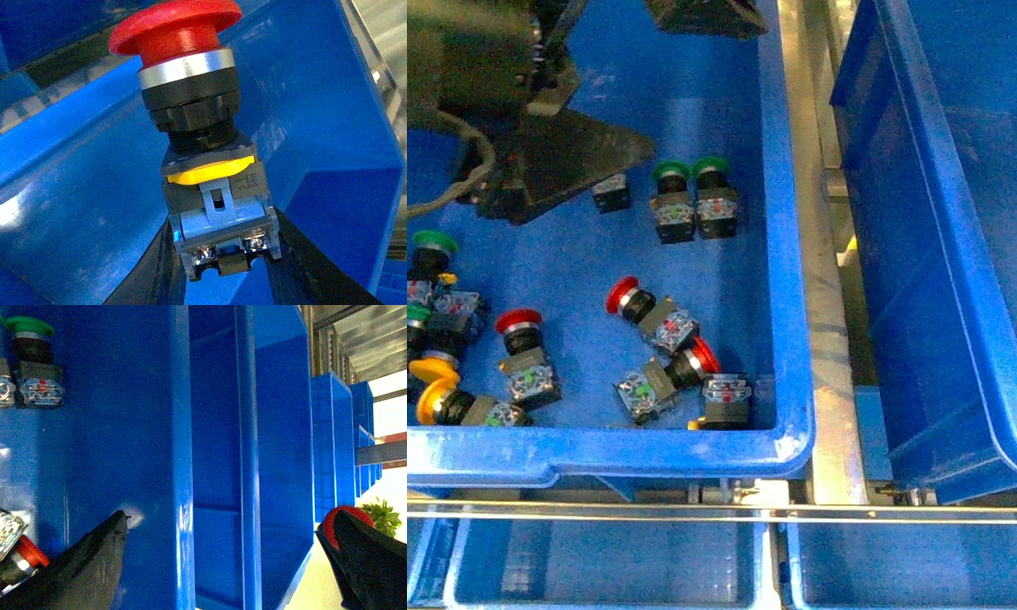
Work out how far pixel (137, 265) is from the camera's viewpoint. [inches] No need to be exact. Just the number.

3

Of the red button at (175, 32) and pixel (318, 40), which is a longer way from the camera?

pixel (318, 40)

What's the distance from my viewpoint to pixel (207, 143)? [inches] No need to be exact. Just the number.

3

how far the red button at (175, 32) from pixel (190, 240)
[inches] No need to be exact. Just the number.

2

Which is further off, pixel (87, 250) or pixel (162, 278)?

pixel (87, 250)

